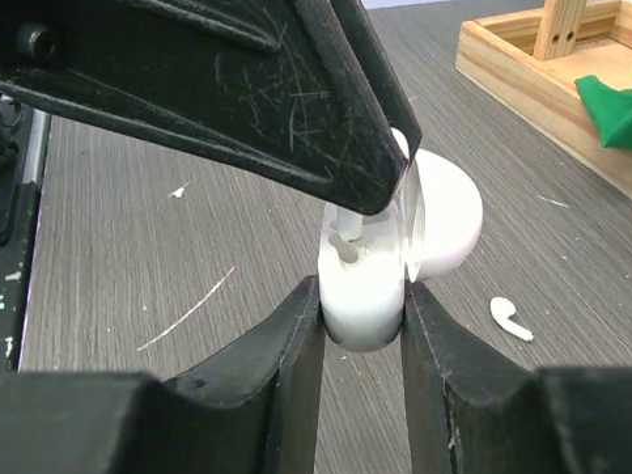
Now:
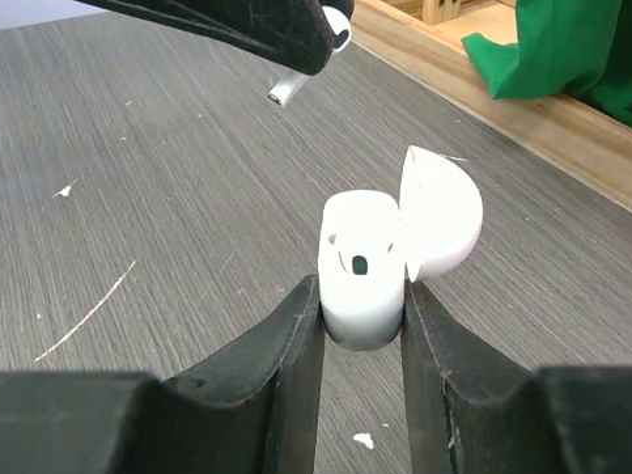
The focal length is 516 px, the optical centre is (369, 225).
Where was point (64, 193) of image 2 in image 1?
[177, 194]
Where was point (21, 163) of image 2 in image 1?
[144, 161]
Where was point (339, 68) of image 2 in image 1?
[444, 98]
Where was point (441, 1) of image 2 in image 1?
[555, 38]
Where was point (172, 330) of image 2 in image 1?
hidden
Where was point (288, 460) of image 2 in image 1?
on the gripper
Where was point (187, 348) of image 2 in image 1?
hidden
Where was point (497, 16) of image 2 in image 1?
[614, 56]
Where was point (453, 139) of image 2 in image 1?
[555, 182]
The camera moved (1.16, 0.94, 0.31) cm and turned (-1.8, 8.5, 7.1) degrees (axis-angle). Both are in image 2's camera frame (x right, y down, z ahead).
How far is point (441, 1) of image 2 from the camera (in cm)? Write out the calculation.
Match in image 1: (555, 38)
Lens distortion: small
Corrected for the turn = (555, 38) rotated by (1.8, -8.5, -7.1) degrees = (450, 10)
Parallax in x = 450 - 441 = 9 px, too small to triangulate
Depth by eye ≈ 57.8 cm
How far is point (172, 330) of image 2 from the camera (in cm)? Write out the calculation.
Match in image 1: hidden, so can't triangulate
Depth by eye ≈ 28.6 cm
